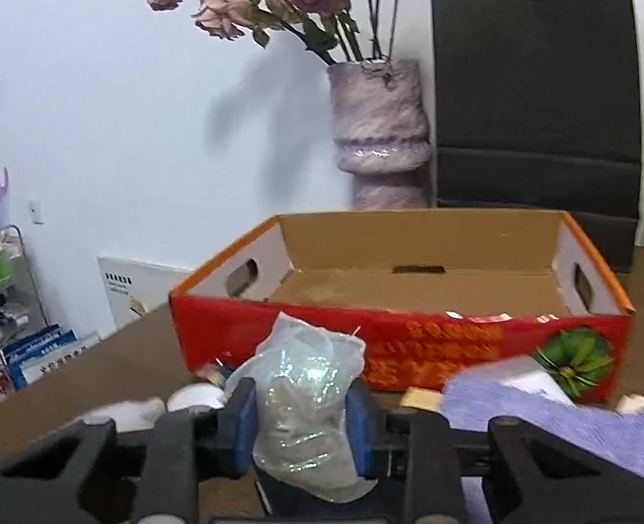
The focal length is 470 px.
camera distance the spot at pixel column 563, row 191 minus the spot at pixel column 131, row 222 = -628 mm
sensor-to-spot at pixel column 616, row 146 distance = 431 mm
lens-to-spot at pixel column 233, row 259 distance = 447 mm
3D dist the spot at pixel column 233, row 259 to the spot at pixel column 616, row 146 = 425 mm
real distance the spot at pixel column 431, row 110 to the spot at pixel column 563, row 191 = 228 mm
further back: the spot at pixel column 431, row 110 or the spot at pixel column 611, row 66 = The spot at pixel column 431, row 110
